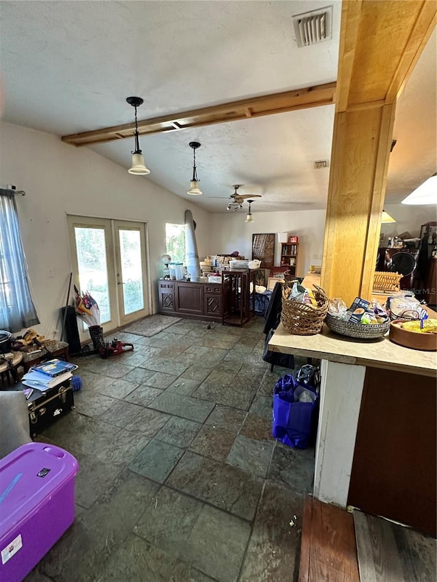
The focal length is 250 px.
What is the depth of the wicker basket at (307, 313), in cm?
128.0
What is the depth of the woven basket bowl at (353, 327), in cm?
121.7
